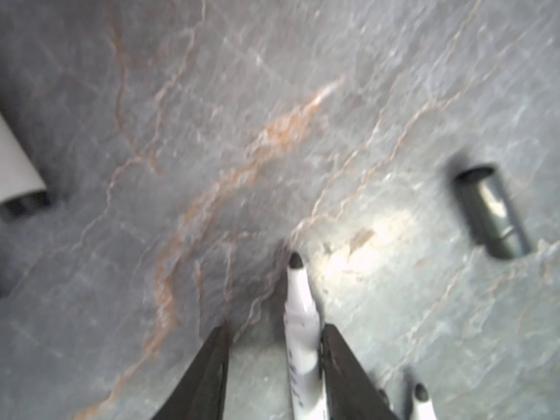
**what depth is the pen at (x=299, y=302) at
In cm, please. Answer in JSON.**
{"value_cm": 9}

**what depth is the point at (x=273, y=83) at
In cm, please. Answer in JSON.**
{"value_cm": 8}

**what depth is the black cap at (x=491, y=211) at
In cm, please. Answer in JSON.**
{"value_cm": 9}

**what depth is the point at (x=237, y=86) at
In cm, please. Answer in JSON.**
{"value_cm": 8}

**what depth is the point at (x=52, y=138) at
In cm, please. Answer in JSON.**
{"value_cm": 8}

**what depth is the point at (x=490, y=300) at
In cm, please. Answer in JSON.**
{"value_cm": 11}

